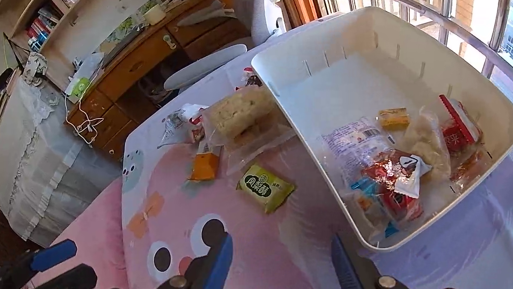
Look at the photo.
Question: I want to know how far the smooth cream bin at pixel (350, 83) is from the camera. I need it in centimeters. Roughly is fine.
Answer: ~34 cm

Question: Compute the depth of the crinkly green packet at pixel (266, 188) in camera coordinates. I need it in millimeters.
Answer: ~297 mm

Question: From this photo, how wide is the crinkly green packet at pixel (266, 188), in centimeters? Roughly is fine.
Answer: ~4 cm

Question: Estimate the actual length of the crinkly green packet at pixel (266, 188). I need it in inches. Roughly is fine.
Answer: ~3 in

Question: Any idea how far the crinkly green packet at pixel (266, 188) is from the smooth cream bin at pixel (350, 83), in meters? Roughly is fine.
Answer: ~0.22 m

